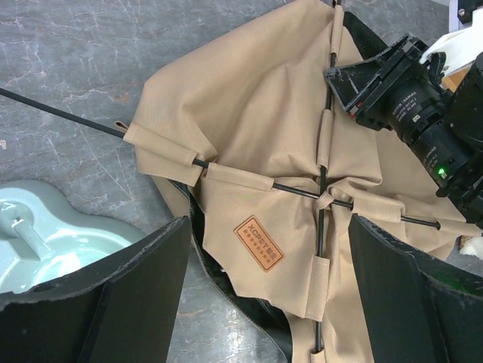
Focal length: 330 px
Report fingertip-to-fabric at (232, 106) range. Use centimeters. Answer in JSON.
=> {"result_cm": 27.4}
